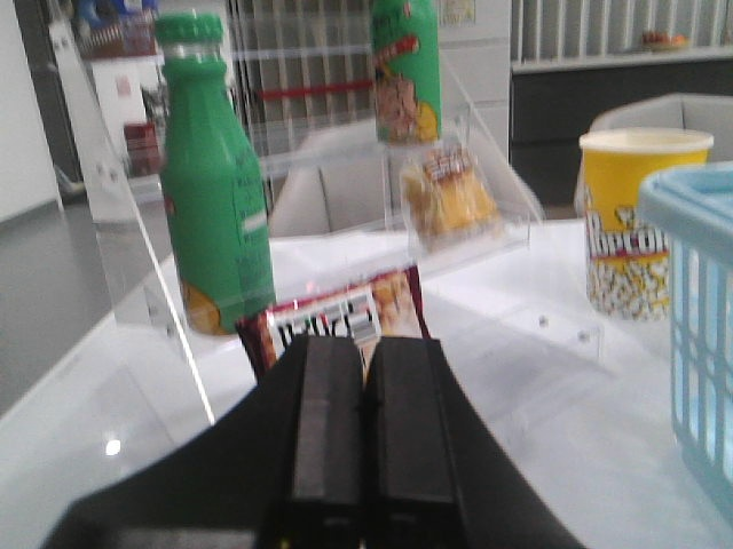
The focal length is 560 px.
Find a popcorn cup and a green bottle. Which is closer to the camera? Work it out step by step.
Popcorn cup: pixel (627, 248), depth ≈ 56.2 cm
Green bottle: pixel (210, 176), depth ≈ 35.4 cm
Comparison: 35.4 < 56.2
Closer: green bottle
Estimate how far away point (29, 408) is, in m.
0.505
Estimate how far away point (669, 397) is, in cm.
45.8
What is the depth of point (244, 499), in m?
0.066
